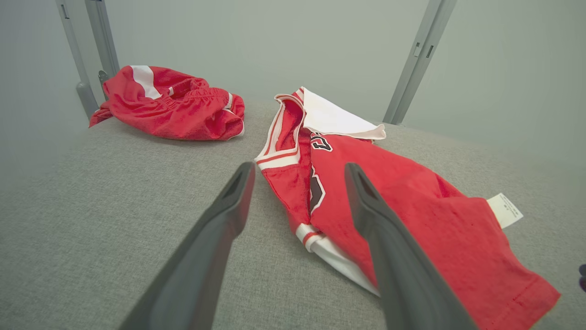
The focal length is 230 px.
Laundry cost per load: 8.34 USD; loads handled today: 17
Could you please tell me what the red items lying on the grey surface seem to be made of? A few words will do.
Fabric, probably synthetic
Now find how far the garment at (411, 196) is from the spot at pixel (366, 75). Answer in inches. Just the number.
24.2
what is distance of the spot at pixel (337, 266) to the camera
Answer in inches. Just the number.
7.2
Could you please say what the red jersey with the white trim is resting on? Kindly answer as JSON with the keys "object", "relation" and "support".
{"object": "red jersey with white trim", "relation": "on", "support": "grey surface"}
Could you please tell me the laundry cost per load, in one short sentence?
The laundry cost per load is 8.34 USD.
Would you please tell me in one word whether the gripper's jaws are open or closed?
Open
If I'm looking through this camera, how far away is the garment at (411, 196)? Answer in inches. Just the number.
7.4
